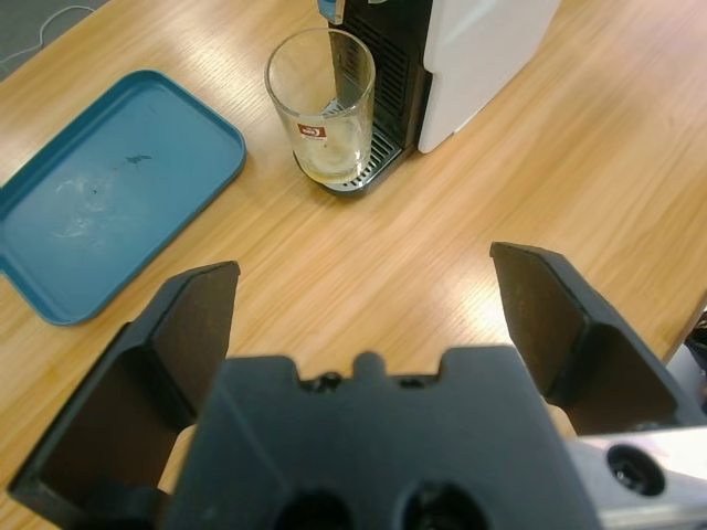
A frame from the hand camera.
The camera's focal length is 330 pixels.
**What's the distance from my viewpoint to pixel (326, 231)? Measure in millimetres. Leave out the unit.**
304

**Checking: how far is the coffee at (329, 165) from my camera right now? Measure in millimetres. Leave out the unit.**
260

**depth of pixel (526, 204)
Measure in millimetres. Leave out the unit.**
308

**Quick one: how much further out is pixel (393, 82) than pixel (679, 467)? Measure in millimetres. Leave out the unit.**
197

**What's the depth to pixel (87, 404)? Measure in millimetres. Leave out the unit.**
60

